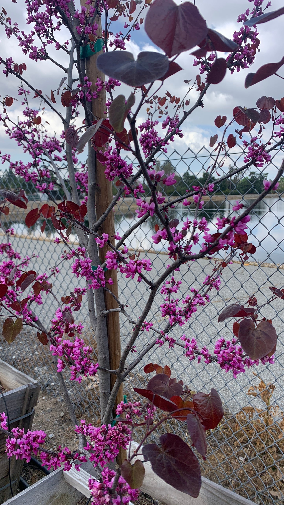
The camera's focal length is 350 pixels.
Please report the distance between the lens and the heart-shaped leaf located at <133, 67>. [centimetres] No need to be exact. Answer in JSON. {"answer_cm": 39}
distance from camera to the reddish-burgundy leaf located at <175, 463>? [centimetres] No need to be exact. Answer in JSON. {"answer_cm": 49}
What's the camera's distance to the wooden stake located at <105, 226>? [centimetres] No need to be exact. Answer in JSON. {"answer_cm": 103}
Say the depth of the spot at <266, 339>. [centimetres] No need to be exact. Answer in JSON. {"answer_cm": 53}
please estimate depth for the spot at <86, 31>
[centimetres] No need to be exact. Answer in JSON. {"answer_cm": 89}
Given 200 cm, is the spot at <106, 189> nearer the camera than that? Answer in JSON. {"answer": true}
